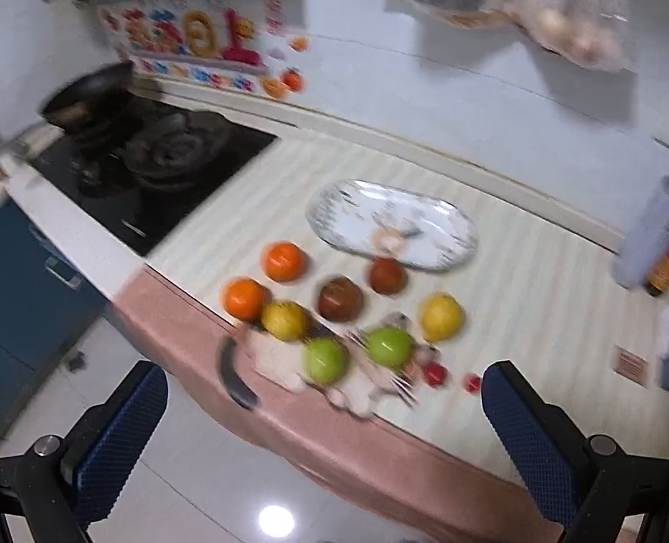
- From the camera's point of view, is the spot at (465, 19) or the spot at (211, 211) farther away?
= spot at (211, 211)
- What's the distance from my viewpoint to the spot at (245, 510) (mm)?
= 1016
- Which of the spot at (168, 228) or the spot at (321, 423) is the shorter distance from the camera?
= spot at (321, 423)
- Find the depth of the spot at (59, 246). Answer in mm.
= 639
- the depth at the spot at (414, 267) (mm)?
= 592
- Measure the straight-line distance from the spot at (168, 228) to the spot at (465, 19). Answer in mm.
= 594
